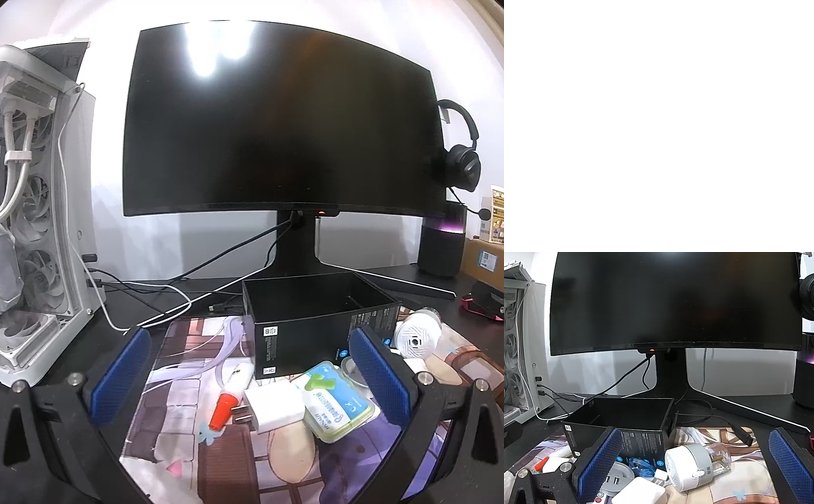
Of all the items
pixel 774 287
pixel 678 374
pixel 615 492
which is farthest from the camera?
pixel 678 374

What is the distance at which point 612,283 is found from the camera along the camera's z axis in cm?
34.5

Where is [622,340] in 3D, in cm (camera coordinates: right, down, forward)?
(-7.9, -7.8, 36.8)

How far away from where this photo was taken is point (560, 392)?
2.958 ft

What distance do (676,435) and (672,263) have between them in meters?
0.341

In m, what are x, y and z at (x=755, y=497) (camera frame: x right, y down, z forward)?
(0.110, 0.150, 0.162)

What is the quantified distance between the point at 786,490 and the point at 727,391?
0.519m

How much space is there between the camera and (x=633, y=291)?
0.338 meters

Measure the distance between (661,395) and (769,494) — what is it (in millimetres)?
408

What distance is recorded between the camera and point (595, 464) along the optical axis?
0.258ft

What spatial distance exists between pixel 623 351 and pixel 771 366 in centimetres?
59.9

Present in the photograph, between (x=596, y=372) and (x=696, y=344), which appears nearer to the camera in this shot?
(x=696, y=344)

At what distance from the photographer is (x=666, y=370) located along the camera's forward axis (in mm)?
516

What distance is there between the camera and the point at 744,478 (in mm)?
198

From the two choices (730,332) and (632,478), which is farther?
(730,332)

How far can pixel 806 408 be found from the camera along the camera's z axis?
346 millimetres

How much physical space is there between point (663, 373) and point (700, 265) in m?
0.314

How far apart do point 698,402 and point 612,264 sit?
1.377ft

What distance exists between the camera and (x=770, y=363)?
1.921ft

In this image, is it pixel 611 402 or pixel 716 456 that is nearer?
pixel 716 456

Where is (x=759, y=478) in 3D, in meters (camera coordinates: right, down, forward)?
(0.131, 0.141, 0.190)

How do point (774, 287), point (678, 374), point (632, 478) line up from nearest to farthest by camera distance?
1. point (632, 478)
2. point (774, 287)
3. point (678, 374)

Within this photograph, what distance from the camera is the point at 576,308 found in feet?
1.255
